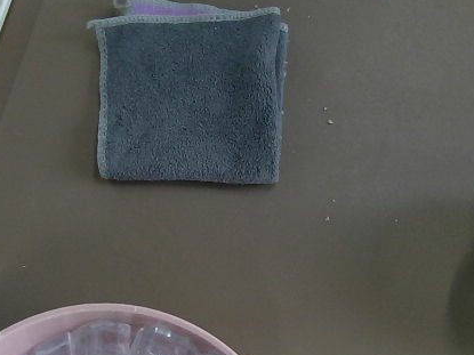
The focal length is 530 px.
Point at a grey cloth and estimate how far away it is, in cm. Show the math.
Pixel: (190, 99)
Edge pixels: (100, 87), (284, 93)
Span in pixels = sqrt((284 - 100)^2 + (93 - 87)^2) = 184 px
Real span ≈ 12.8 cm
Depth = focal length * real span / span in pixels = 530 * 12.8 / 184 = 36.9 cm
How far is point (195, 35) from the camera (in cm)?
36.8
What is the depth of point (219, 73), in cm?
36.5
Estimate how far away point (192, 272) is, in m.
0.359
